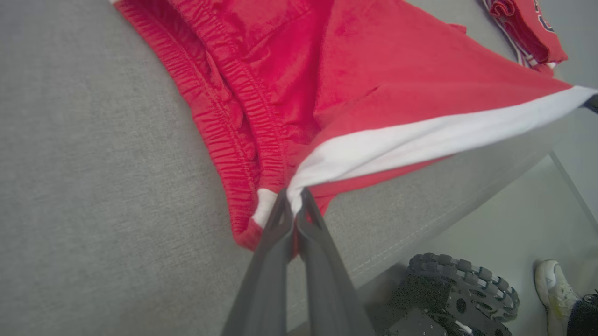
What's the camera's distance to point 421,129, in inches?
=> Maybe 5.1in.
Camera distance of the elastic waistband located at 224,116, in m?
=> 0.138m or so.
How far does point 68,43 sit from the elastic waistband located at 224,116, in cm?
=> 10.2cm or so.
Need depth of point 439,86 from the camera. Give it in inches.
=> Maybe 5.6in.
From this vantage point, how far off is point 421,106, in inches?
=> 5.3in from the camera.
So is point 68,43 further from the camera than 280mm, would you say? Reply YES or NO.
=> NO
